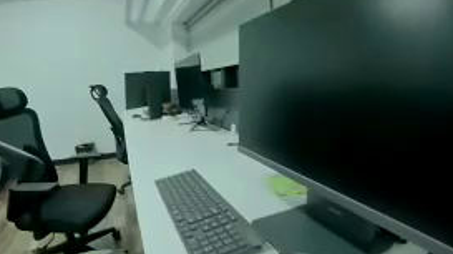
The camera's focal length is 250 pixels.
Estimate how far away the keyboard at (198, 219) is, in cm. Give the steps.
True size ≈ 12.7 cm
Edges: (177, 230), (230, 205)
Size in the image = √((230 - 177)² + (230 - 205)²) = 59 px
Distance from the camera = focal length · true size / size in the image = 250 · 12.7 / 59 = 53.8 cm
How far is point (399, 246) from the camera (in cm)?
36.5
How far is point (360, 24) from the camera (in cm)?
27.7
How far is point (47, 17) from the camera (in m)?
3.136
